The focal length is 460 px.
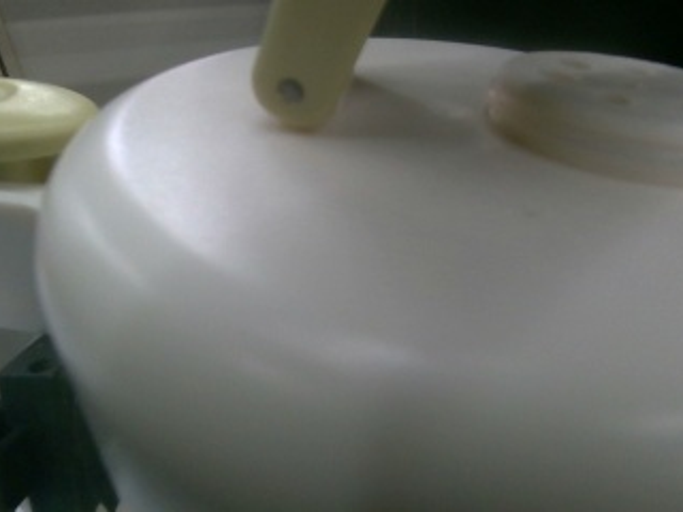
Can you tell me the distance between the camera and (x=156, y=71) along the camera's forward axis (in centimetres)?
129.7

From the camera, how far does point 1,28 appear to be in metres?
1.040

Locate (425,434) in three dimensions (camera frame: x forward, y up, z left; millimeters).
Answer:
(38, -15, -7)

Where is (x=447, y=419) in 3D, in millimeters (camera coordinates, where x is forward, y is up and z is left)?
(38, -13, -9)

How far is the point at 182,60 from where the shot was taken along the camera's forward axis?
1323mm

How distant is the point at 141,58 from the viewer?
4.119 feet

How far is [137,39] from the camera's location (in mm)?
1226

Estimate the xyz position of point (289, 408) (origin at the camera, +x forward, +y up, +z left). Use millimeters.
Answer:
(39, -13, 4)

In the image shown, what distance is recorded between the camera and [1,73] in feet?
3.541

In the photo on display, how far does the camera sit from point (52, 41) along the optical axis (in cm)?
111.6

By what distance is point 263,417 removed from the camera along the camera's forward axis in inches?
1.56

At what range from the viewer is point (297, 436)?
3.9 centimetres
